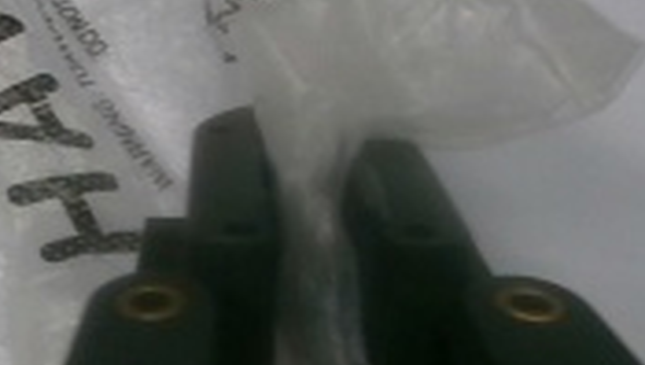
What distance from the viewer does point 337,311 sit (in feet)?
0.276

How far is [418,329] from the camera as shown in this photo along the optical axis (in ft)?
0.250

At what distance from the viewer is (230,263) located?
7.6 cm

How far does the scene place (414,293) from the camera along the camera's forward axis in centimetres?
7.6

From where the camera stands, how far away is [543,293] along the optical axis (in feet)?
0.246

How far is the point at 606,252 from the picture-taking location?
10.9 centimetres

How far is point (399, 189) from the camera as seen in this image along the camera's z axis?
0.289 feet

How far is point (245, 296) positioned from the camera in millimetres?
76

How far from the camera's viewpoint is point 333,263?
0.282 feet
